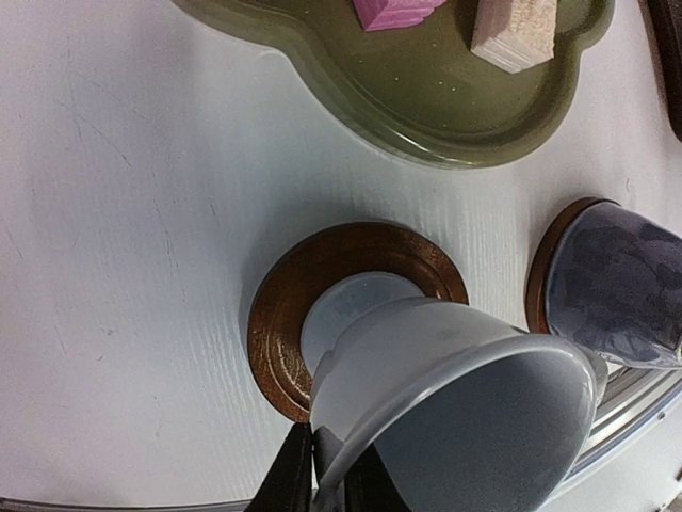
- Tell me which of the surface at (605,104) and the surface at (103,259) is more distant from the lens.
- the surface at (605,104)
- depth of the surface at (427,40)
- approximately 0.14 metres
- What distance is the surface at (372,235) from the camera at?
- approximately 0.16 metres
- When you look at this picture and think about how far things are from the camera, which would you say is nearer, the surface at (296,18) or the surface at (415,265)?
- the surface at (296,18)
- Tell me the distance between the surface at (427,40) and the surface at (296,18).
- approximately 0.06 metres
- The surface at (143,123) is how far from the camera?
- approximately 0.13 metres
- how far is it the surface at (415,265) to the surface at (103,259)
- approximately 0.14 metres
